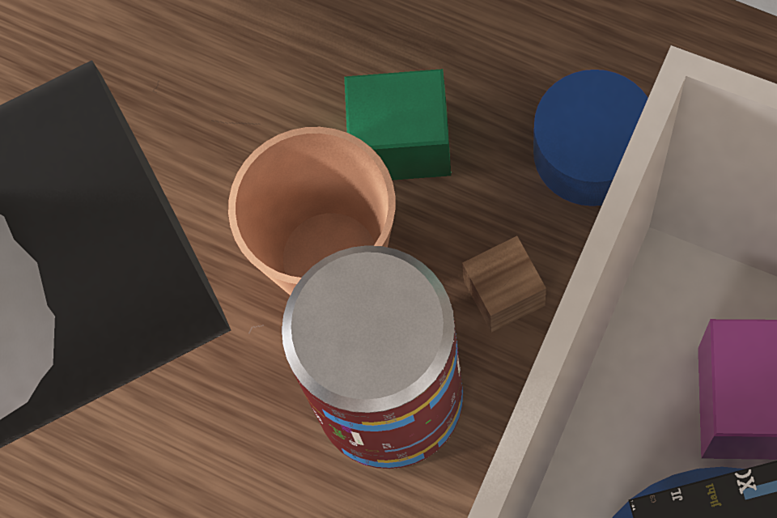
the cube at (504, 283) behind the can at (375, 354) (depth) (millimetres) = 104
sensor-to-point at (545, 402) distance (millimetres) = 558
more remote of the point at (388, 357) and the cap at (585, 133) = cap at (585, 133)
